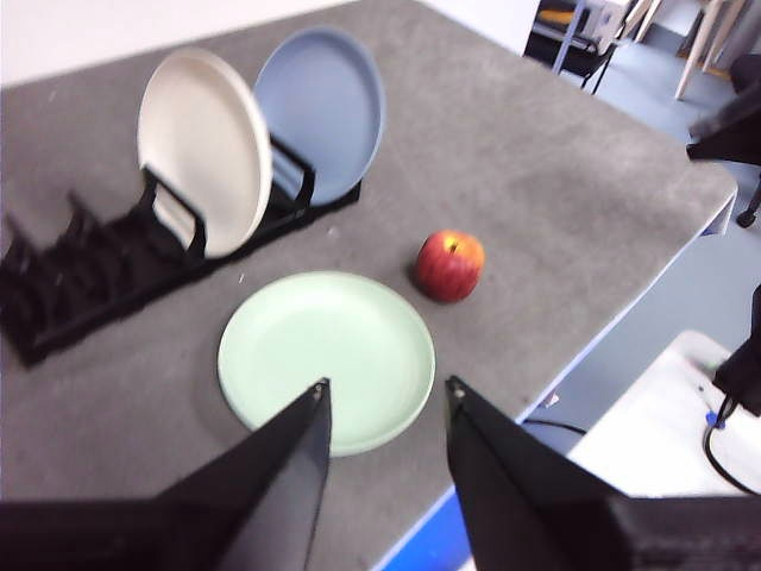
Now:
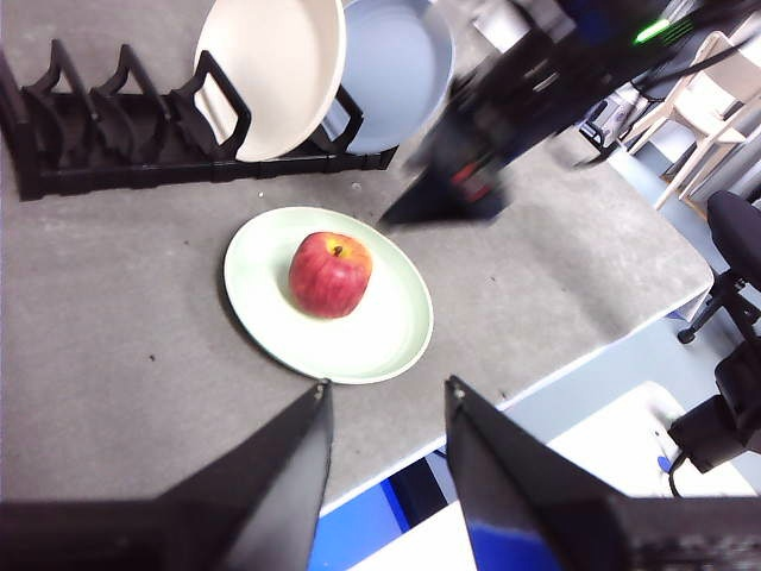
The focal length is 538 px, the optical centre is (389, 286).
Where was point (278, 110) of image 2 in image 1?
[229, 196]
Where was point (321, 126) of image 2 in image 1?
[281, 186]
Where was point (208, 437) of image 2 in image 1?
hidden
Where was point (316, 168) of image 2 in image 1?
[289, 228]
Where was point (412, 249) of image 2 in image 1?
[400, 279]
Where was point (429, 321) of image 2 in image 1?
[430, 352]
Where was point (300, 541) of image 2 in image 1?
on the gripper
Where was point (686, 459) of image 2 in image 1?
[738, 406]
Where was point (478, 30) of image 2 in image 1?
out of view
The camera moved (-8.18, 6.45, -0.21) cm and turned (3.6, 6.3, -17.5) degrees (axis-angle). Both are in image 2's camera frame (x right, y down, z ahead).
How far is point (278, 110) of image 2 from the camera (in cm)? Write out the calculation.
Match in image 1: (229, 196)
Lens distortion: small
Corrected for the turn = (229, 196) rotated by (-3.6, -6.3, 17.5) degrees = (196, 173)
Shift in x = 196 − 278 = -82 px
Pixels from centre = 196 − 389 = -193 px
Depth = (focal length × move right − pixels from centre × move ahead) ÷ shift = (538 × (-8.18) − (-193) × (-0.21)) ÷ (-82) = (-4400.84 − 40.53) ÷ (-82) = -4441.37 ÷ (-82) = 54.2 cm
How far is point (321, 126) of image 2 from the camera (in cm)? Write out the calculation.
Match in image 1: (281, 186)
Lens distortion: small
Corrected for the turn = (281, 186) rotated by (-3.6, -6.3, 17.5) degrees = (251, 181)
Shift in x = 251 − 321 = -70 px
Pixels from centre = 251 − 389 = -138 px
Depth = (focal length × move right − pixels from centre × move ahead) ÷ shift = (538 × (-8.18) − (-138) × (-0.21)) ÷ (-70) = (-4400.84 − 28.98) ÷ (-70) = -4429.82 ÷ (-70) = 63.3 cm
